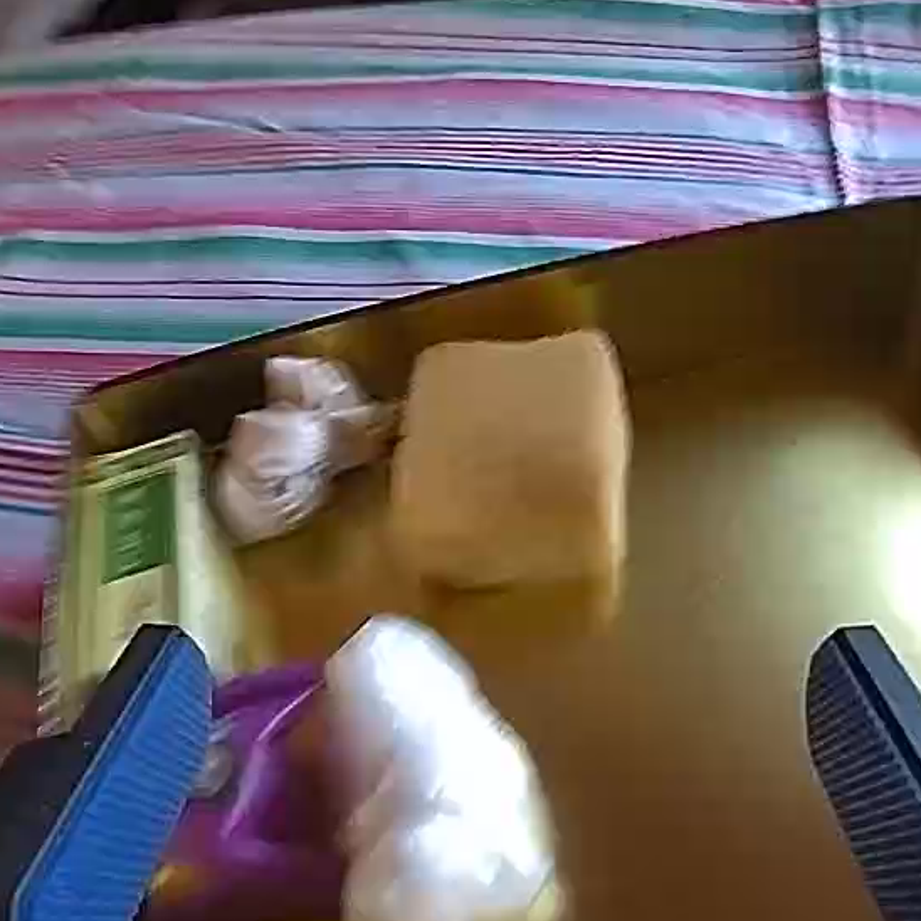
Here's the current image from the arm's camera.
[request] In a mirrored copy of this image, which would be further left, the purple snack packet at (252, 857) or the yellow sponge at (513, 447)?
[reply] The yellow sponge
[request] Which side of centre, right or left, is the only one the purple snack packet at (252, 857) is absent from?
[reply] Right
[request] If one sentence says the gold tray at (868, 417) is not left of centre and another says the gold tray at (868, 417) is not right of centre, which sentence is wrong, the first or the second?
[reply] The second
[request] If you counted objects on each side of the photo's vertical midline, which side's count, right or left, would leave out the gold tray at (868, 417)?
[reply] Left
